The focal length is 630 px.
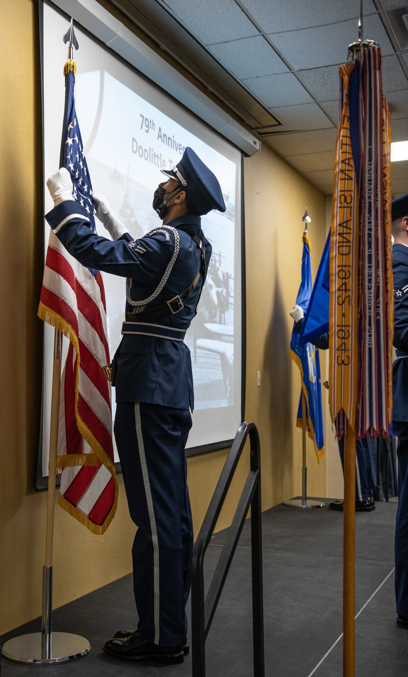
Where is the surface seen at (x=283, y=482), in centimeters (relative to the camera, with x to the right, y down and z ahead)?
(64, 116, 508)

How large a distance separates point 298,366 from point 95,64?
279 centimetres

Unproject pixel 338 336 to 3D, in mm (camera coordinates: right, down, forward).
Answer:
(284, -4, 1338)

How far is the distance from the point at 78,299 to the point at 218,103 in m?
2.43

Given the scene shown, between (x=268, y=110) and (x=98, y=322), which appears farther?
(x=268, y=110)

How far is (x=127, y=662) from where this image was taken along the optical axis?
201cm

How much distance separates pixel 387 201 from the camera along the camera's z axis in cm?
133

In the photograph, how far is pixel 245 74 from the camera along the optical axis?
379 cm

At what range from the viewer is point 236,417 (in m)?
4.12

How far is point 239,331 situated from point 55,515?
2.03 meters

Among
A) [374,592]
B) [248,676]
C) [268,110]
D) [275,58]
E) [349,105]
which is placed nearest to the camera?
[349,105]

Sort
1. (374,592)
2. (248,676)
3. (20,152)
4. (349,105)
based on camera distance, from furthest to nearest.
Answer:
(374,592) → (20,152) → (248,676) → (349,105)

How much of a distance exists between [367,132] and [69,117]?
46.2 inches

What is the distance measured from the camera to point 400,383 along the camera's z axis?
2.38 meters

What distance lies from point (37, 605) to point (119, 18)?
8.62ft

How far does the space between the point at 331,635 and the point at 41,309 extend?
1533 millimetres

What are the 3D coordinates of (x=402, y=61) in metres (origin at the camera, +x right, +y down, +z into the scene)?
(1.13, -1.57, 3.60)

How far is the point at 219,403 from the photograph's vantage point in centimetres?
386

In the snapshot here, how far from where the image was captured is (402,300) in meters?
2.28

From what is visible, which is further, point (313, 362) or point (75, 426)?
point (313, 362)

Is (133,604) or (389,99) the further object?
(389,99)

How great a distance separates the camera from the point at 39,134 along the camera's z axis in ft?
7.91

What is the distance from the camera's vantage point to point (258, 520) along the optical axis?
164cm
